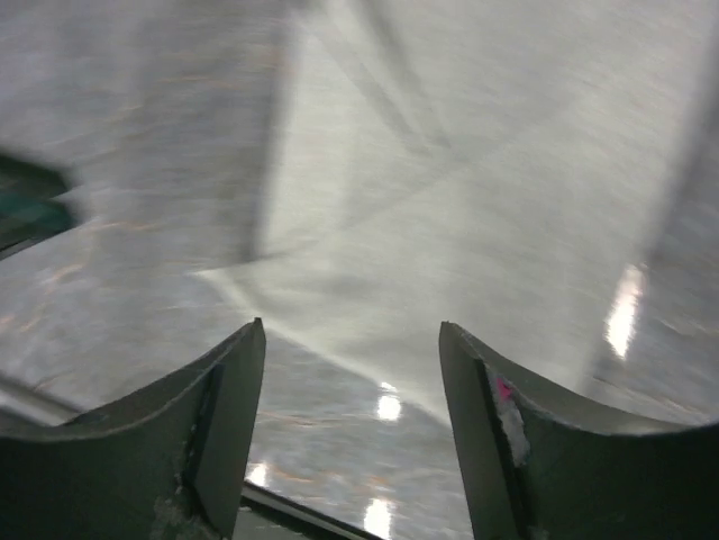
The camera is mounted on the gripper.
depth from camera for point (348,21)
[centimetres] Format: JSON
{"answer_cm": 26.5}
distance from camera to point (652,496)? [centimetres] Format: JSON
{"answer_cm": 4.9}
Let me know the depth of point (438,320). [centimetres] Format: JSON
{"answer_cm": 26.0}
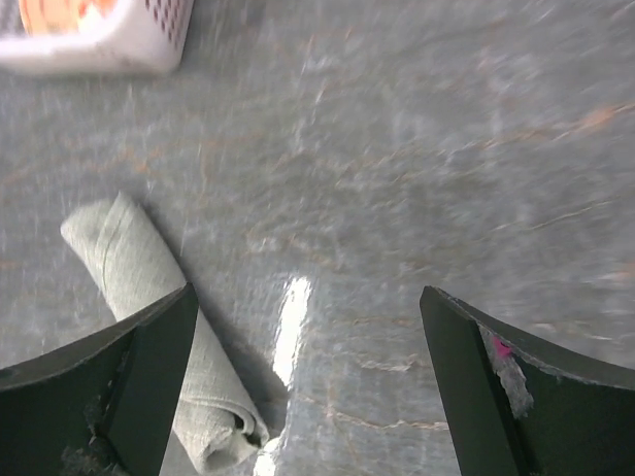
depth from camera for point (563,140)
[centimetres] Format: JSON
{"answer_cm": 27.3}
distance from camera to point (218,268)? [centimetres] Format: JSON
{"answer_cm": 33.3}
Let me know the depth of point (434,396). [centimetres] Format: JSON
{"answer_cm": 26.9}
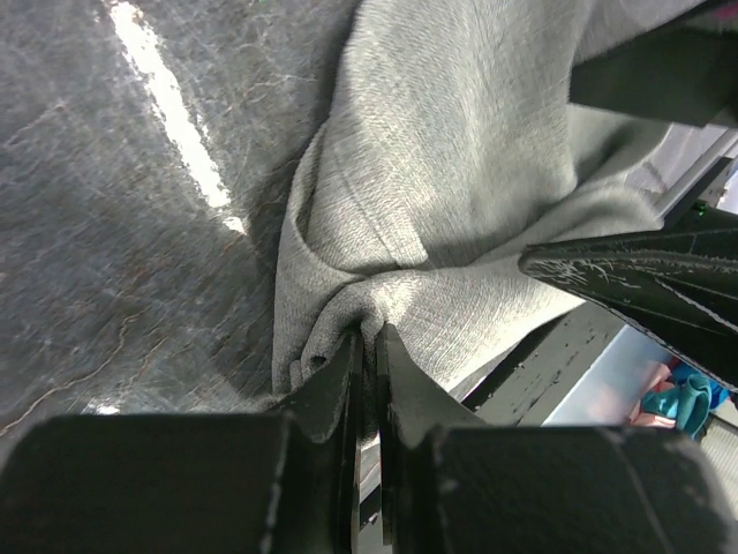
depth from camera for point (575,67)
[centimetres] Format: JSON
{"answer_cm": 17.6}
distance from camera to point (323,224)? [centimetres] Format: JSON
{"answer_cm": 13.2}
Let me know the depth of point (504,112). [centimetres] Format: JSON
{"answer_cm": 17.1}
